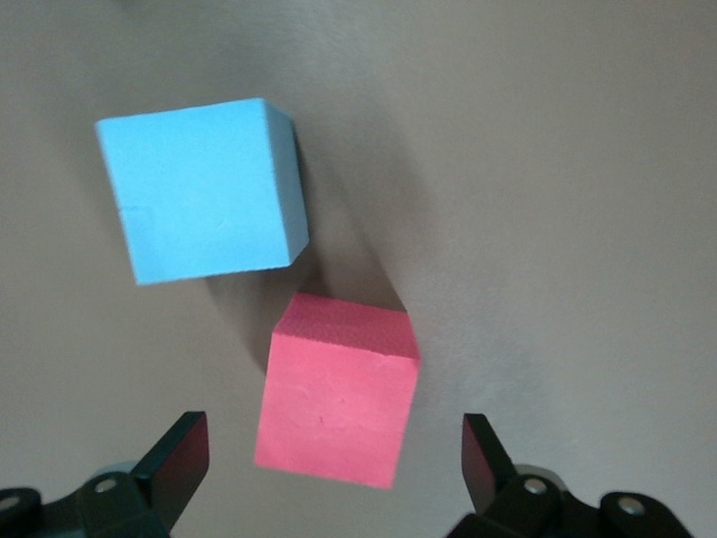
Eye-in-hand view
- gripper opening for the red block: 0.06 m
